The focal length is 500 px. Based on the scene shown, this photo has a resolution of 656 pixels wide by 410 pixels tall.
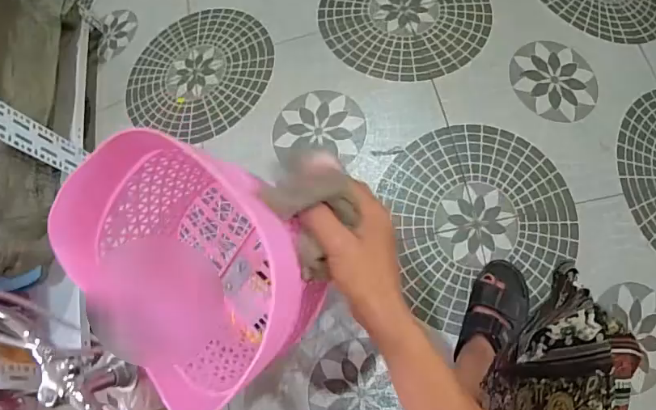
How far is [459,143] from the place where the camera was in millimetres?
921

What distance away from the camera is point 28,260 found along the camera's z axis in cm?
80.6

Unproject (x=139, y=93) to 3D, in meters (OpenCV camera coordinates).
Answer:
(-0.454, -0.288, 1.155)

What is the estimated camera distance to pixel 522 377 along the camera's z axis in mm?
387

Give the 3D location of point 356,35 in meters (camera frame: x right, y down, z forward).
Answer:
(0.077, -0.372, 1.055)

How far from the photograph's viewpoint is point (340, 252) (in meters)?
0.373

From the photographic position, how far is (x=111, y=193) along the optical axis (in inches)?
17.79

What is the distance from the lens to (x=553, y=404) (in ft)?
1.150

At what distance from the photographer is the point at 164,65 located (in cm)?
116.4

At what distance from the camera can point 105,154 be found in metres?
0.409

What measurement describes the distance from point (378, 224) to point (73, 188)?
0.277m

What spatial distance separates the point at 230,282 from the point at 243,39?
2.545 ft

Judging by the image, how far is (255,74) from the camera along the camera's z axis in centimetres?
108.9

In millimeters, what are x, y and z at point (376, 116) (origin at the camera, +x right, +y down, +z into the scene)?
(100, -175, 975)
